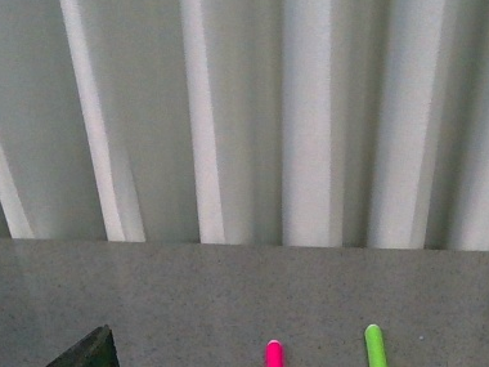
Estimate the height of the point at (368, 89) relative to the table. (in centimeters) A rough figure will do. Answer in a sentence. Its height is 19 centimetres.
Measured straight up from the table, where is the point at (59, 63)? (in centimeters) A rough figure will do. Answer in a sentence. It's 22 centimetres up.
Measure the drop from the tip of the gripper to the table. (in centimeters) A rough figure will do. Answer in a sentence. I'd estimate 27 centimetres.
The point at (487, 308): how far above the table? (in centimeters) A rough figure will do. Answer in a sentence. It's 0 centimetres up.
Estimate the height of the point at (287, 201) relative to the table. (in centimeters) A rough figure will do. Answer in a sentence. Its height is 5 centimetres.
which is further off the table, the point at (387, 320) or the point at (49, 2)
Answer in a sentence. It's the point at (49, 2).
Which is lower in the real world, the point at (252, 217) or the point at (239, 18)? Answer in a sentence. It's the point at (252, 217).
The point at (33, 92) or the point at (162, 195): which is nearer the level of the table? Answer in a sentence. The point at (162, 195) is lower.
